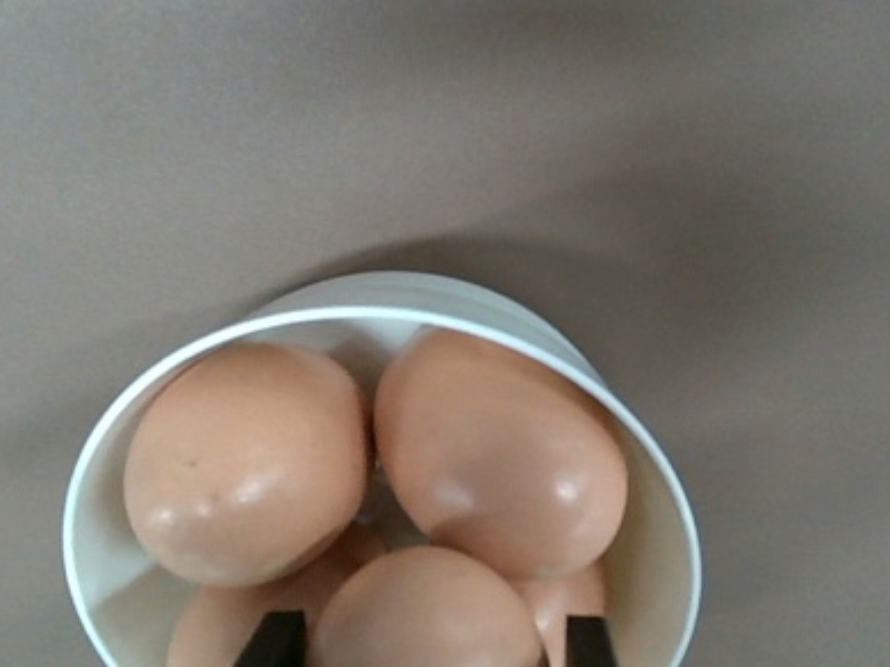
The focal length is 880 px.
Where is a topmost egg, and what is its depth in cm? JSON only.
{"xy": [501, 458], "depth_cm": 15.3}
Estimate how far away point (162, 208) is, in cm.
18.0
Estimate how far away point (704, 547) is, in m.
0.217
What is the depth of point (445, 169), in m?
0.175
